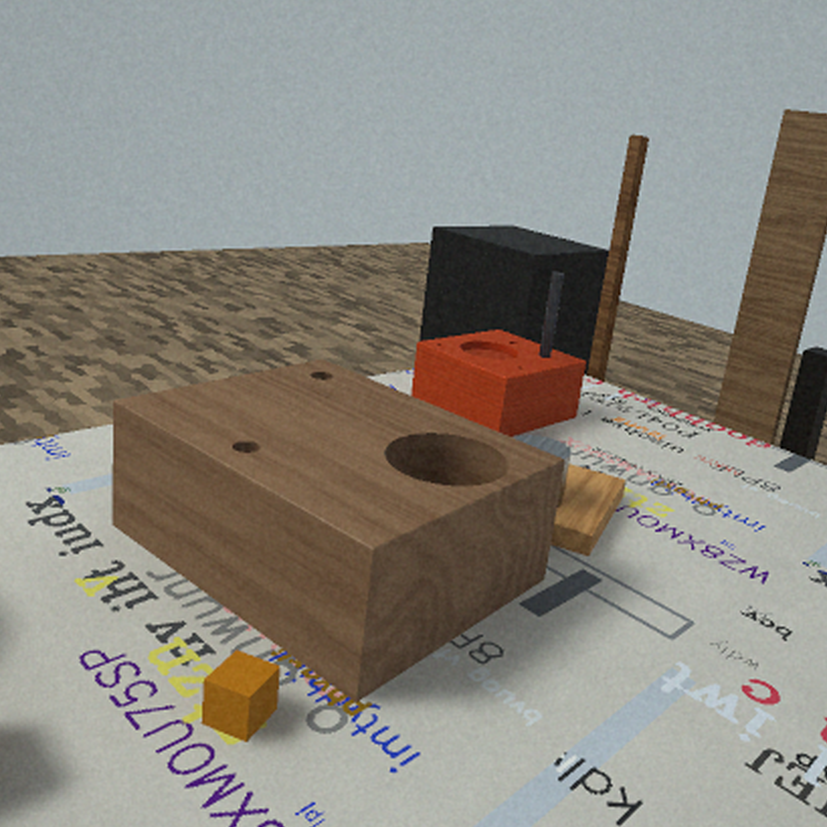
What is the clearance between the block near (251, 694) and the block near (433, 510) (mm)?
22

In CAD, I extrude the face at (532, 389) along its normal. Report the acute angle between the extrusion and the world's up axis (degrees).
90

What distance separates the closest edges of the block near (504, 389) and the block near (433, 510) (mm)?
115

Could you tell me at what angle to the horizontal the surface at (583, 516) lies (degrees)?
0

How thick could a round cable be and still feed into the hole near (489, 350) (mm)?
42

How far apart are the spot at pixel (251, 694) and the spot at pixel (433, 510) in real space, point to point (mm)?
86

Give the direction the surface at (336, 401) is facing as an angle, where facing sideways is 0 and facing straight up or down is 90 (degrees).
90

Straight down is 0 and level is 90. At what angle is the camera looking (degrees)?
69

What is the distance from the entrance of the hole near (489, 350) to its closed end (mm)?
6

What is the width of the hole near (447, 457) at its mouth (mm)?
53

